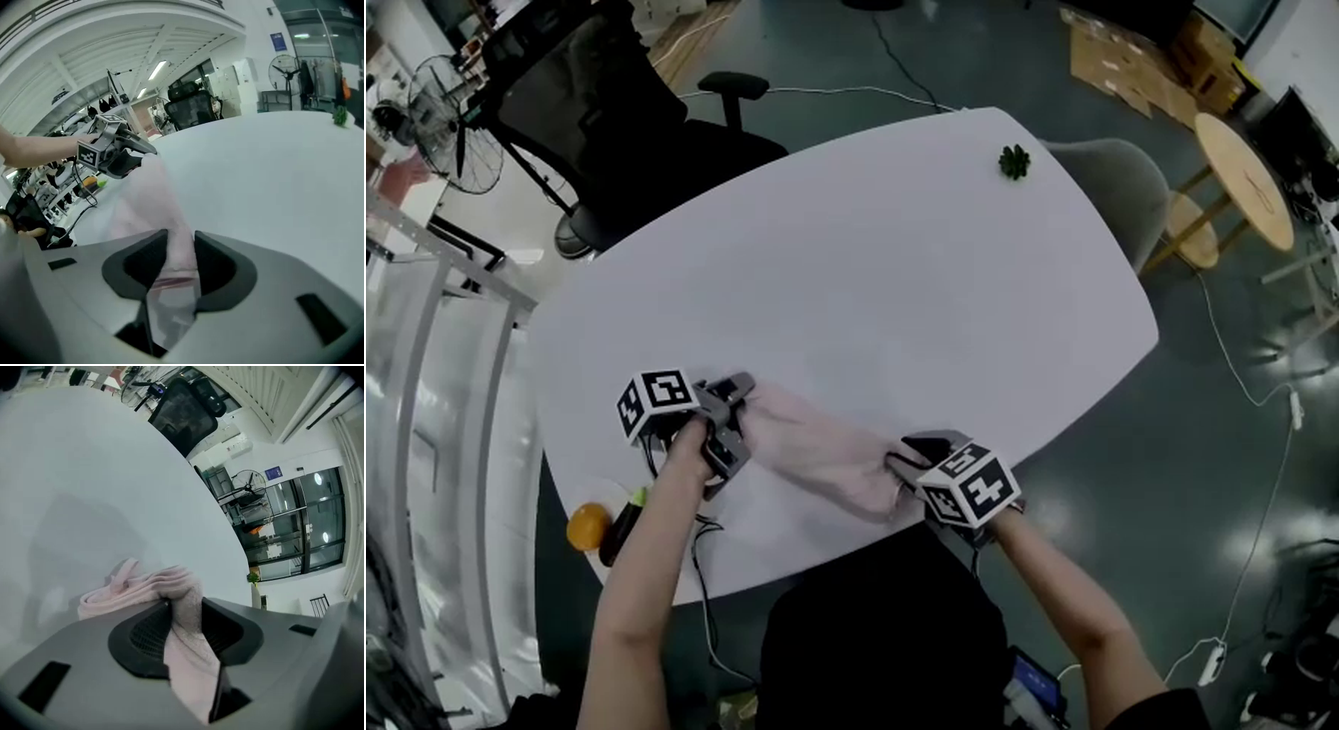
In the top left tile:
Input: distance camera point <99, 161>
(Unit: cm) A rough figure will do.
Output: Close to 19 centimetres.
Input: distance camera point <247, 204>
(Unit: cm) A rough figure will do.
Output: Close to 12 centimetres.
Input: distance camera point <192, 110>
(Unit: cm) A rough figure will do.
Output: Close to 102 centimetres.
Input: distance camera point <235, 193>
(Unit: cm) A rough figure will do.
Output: Close to 14 centimetres.
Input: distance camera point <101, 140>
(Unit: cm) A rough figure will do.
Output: Close to 19 centimetres.
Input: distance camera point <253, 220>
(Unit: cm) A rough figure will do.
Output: Close to 10 centimetres.
